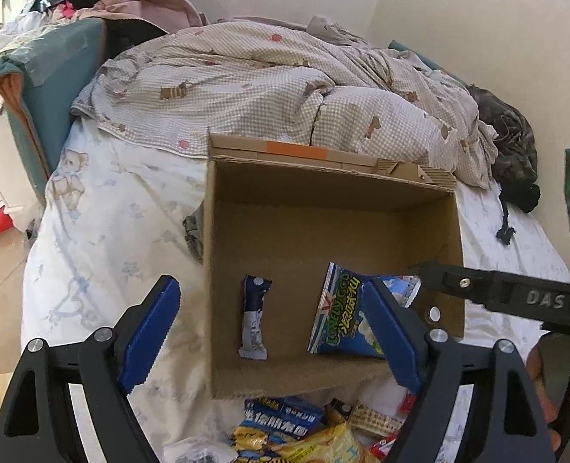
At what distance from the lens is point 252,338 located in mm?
258

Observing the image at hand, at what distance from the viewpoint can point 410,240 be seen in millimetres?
350

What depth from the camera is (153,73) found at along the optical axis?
46.3cm

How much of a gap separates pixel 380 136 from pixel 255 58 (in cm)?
33.2

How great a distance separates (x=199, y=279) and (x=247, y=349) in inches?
3.93

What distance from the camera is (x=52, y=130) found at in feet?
0.997

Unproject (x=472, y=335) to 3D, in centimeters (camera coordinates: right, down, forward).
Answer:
(29.9, 17.3, 32.3)

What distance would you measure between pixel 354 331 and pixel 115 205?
0.350 metres

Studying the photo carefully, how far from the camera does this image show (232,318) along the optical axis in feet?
0.870

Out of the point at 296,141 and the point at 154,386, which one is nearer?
the point at 154,386

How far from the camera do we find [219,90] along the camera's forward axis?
47.5 centimetres

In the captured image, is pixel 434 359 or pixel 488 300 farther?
pixel 488 300

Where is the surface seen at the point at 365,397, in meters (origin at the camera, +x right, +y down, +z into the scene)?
(0.095, 0.194, 0.256)

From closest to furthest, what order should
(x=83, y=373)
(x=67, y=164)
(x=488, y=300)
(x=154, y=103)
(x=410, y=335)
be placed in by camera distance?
(x=83, y=373)
(x=410, y=335)
(x=488, y=300)
(x=67, y=164)
(x=154, y=103)

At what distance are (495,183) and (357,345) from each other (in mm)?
847

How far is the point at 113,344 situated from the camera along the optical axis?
6.5 cm

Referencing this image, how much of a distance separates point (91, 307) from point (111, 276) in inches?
1.81

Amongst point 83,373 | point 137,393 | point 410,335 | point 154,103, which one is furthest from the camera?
point 154,103

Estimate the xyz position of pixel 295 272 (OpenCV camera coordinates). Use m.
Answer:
(0.012, 0.047, 0.299)

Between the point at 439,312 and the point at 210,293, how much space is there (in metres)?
0.281

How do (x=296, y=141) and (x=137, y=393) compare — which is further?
(x=296, y=141)

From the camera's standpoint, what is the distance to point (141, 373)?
6.7cm

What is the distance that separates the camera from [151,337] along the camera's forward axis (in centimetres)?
7.8
